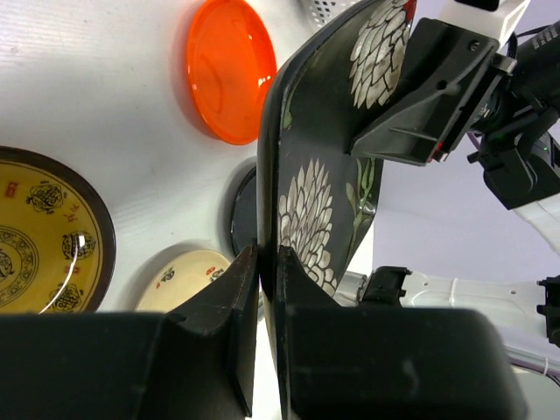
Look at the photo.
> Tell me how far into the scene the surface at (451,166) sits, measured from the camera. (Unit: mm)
~772 millimetres
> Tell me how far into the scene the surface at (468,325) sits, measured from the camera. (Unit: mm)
~33 millimetres
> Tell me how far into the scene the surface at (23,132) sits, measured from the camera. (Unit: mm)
~216 millimetres
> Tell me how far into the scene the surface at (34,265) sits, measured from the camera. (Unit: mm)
~229 millimetres
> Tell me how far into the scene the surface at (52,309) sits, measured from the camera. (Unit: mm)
~242 millimetres
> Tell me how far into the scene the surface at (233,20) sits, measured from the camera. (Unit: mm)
~354 millimetres
